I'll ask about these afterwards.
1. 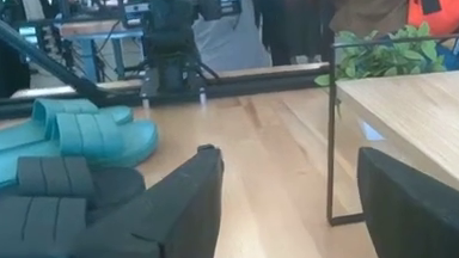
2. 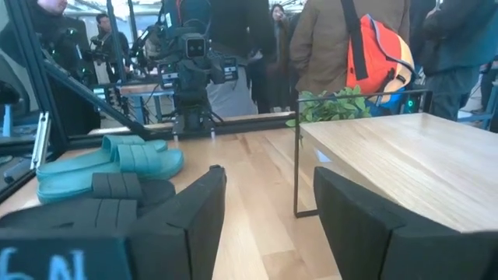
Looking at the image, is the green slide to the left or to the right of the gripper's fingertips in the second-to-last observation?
Left
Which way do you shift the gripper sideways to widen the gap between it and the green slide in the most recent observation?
Right
